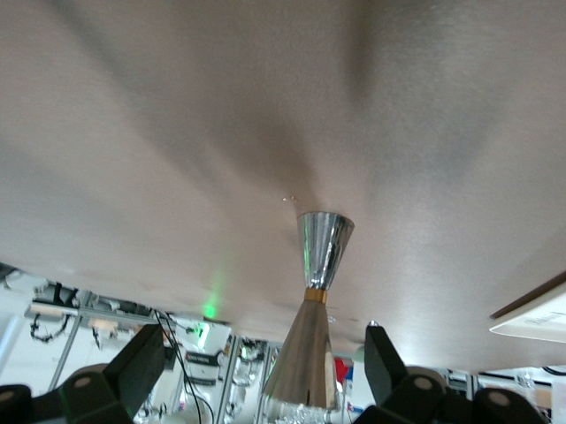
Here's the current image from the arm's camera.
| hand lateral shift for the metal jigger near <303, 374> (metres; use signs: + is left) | -0.02 |
